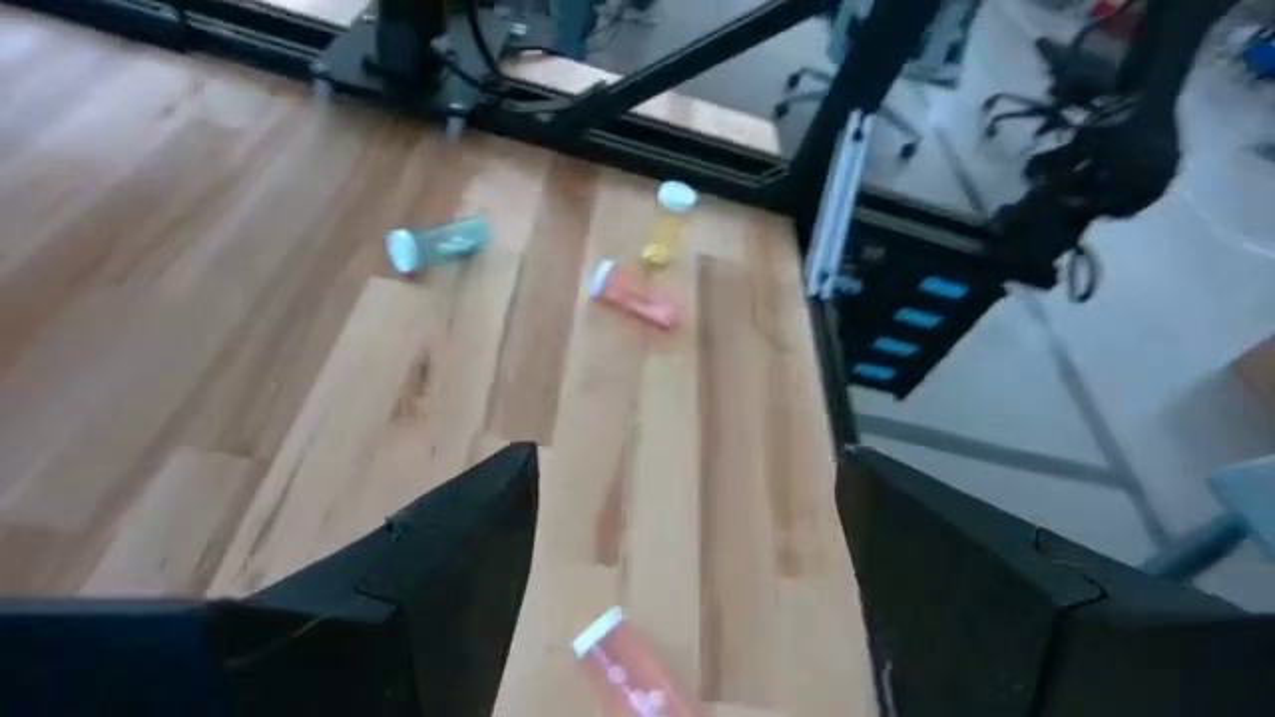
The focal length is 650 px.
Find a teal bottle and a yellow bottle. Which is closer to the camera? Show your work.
Teal bottle: pixel (437, 243), depth: about 41.5 cm
Yellow bottle: pixel (668, 226), depth: about 46.3 cm
Depths: 41.5 < 46.3
Closer to the camera: teal bottle
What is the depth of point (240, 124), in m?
0.459
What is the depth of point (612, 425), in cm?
37.9
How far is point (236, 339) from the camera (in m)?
0.345
